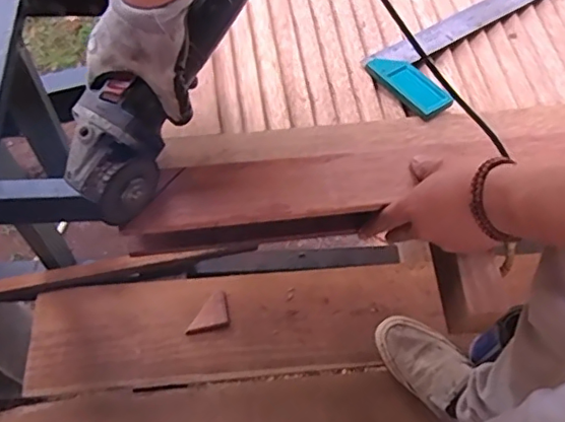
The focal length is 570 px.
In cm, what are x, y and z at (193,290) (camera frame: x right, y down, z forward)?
(-15.8, 14.2, 101.1)

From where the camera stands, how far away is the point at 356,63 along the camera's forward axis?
65.6 cm

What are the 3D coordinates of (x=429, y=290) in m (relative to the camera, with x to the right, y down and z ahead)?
(0.270, 0.146, 1.044)

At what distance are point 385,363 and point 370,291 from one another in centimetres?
13.9

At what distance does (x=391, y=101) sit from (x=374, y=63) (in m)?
0.051

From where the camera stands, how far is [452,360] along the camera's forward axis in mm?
928

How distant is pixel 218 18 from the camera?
509 mm

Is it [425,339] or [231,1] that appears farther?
[425,339]

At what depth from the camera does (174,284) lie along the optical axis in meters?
1.018

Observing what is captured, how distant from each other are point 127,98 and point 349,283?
2.166 ft

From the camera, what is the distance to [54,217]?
688 millimetres

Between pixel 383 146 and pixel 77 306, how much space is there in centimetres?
65.3

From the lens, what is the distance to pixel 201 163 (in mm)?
558

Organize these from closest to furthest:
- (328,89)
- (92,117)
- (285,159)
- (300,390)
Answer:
(92,117) → (285,159) → (328,89) → (300,390)

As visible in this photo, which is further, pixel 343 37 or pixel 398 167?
pixel 343 37

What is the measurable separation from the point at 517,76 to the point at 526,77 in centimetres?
1.0

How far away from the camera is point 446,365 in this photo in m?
0.919

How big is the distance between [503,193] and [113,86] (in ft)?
1.058

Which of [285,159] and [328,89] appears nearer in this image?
[285,159]

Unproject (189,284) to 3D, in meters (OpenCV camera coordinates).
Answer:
(-0.166, 0.132, 1.017)

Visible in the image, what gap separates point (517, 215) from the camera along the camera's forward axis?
0.405 m

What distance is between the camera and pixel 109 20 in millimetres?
453

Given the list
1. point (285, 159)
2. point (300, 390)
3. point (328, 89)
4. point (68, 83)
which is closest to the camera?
point (285, 159)
